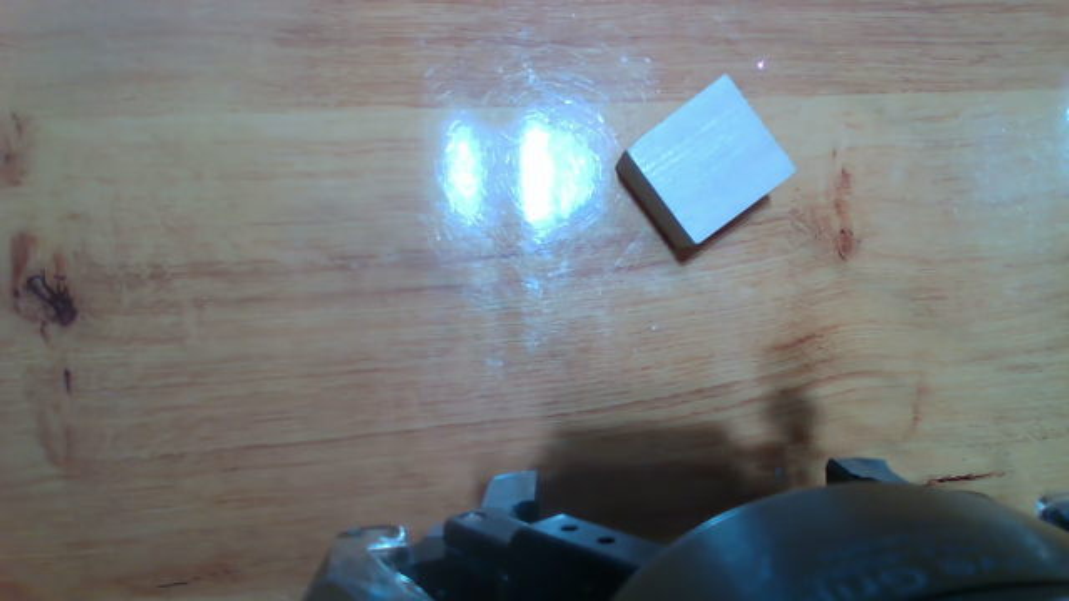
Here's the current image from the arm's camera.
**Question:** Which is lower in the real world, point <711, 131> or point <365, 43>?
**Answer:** It's point <365, 43>.

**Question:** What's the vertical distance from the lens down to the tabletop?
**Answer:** The camera is at 42.6cm.

